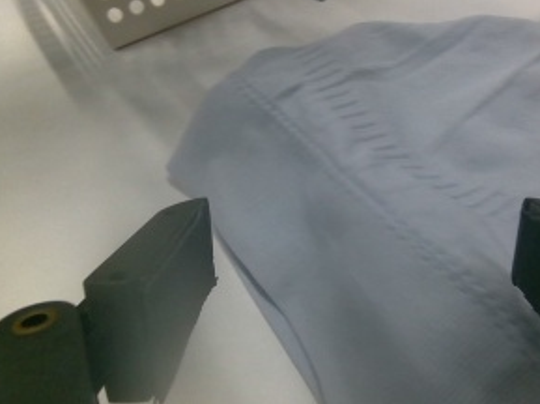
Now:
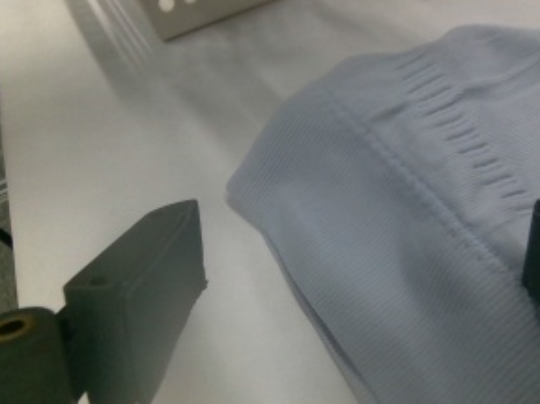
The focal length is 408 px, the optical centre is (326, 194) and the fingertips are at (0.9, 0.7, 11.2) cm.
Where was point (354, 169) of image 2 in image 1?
[265, 142]
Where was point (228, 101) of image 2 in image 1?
[171, 100]
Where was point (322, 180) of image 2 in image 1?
[242, 154]
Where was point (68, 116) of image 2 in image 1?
[27, 120]
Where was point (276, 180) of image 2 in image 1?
[207, 158]
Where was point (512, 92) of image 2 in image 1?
[401, 74]
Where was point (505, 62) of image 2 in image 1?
[396, 51]
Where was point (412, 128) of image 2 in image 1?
[306, 101]
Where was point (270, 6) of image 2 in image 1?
[211, 15]
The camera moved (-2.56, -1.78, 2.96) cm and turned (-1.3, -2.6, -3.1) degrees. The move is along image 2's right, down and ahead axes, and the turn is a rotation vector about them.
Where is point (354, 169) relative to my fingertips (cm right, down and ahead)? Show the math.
In image 1: (265, 142)
Lens distortion: small
Corrected for the turn = (265, 142) rotated by (1.3, 2.6, 3.1) degrees = (287, 130)
Disparity in x = 287 − 354 = -67 px
Pixels from centre = 287 − 326 = -39 px
Depth = (focal length × move right − pixels from centre × move ahead) / disparity = (408 × (-2.56) − (-39) × 2.96) / (-67) = (-1044.48 − (-115.44)) / (-67) = -929.04 / (-67) = 13.9 cm
Right of the camera = (x − centre x) × depth / focal length = (354 − 326) × 13.9 / 408 = 1.0 cm
Down from the camera = (y − centre y) × depth / focal length = (169 − 194) × 13.9 / 408 = -0.9 cm
From the fingertips = (right, down, depth) − fingertips = (1.0, -0.9, 13.9) − (0.9, 0.7, 11.2) = (0.1, -1.6, 2.7) cm
Between the fingers? no
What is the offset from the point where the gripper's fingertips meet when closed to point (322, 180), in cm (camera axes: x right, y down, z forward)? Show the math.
In image 1: (242, 154)
Lens distortion: small
Corrected for the turn = (242, 154) rotated by (1.3, 2.6, 3.1) degrees = (263, 141)
Disparity in x = 263 − 322 = -59 px
Pixels from centre = 263 − 326 = -63 px
Depth = (focal length × move right − pixels from centre × move ahead) / disparity = (408 × (-2.56) − (-63) × 2.96) / (-59) = (-1044.48 − (-186.48)) / (-59) = -858 / (-59) = 14.5 cm
Right of the camera = (x − centre x) × depth / focal length = (322 − 326) × 14.5 / 408 = -0.1 cm
Down from the camera = (y − centre y) × depth / focal length = (180 − 194) × 14.5 / 408 = -0.5 cm
From the fingertips = (right, down, depth) − fingertips = (-0.1, -0.5, 14.5) − (0.9, 0.7, 11.2) = (-1.0, -1.2, 3.3) cm
Between the fingers? no
